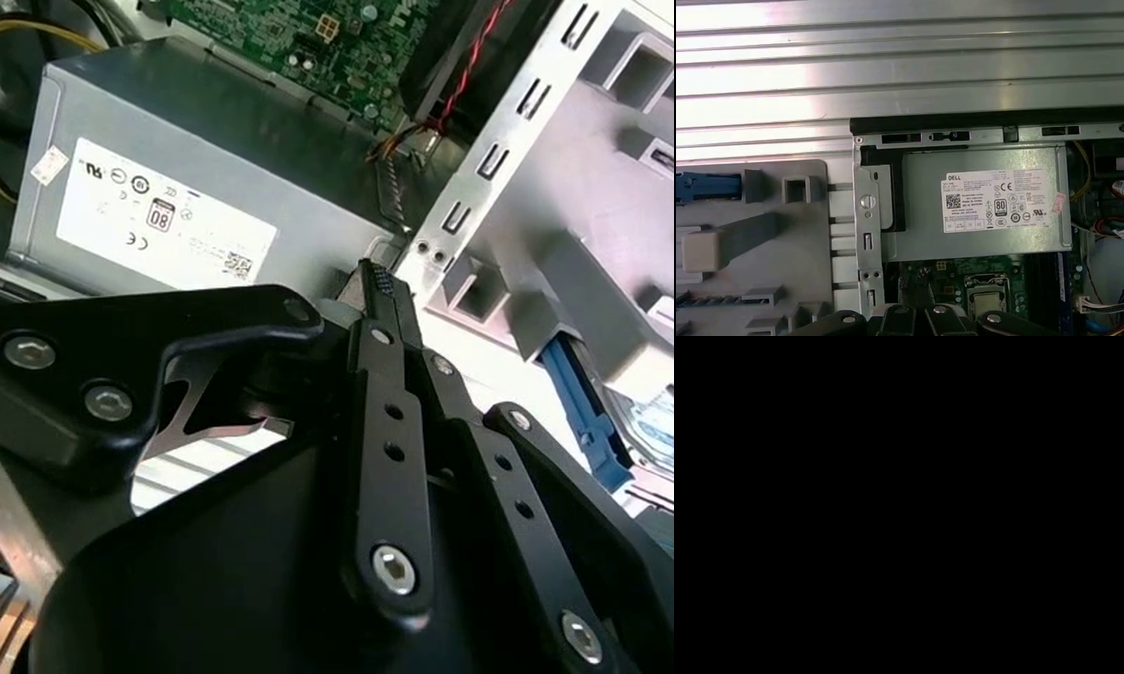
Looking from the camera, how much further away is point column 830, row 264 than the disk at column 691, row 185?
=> About 12.0 centimetres.
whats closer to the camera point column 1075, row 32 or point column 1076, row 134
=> Point column 1076, row 134 sits closer.
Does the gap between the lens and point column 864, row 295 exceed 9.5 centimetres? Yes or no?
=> yes
